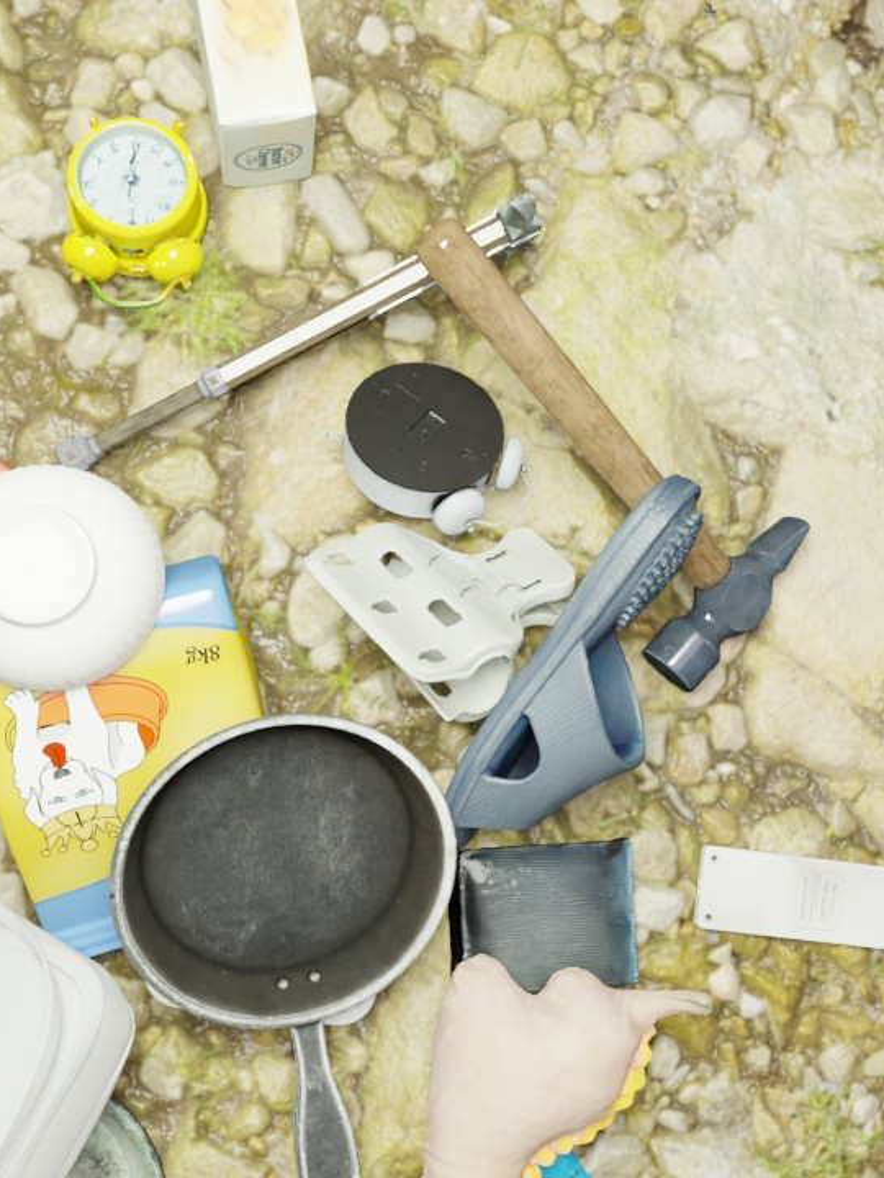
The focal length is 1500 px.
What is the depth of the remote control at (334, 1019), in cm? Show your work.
Opposite edges: (150, 1000), (370, 1012)
True span across the line of sight ≈ 13.0 cm
Span in pixels = sqrt((370 - 150)^2 + (1012 - 1000)^2) = 220 px
Depth = focal length * true span / span in pixels = 1500 * 13.0 / 220 = 88.6 cm
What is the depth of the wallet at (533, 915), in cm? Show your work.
Opposite edges: (450, 915), (634, 915)
True span across the line of sight ≈ 11.1 cm
Span in pixels = 634 - 450 = 184 px
Depth = focal length * true span / span in pixels = 1500 * 11.1 / 184 = 90.5 cm
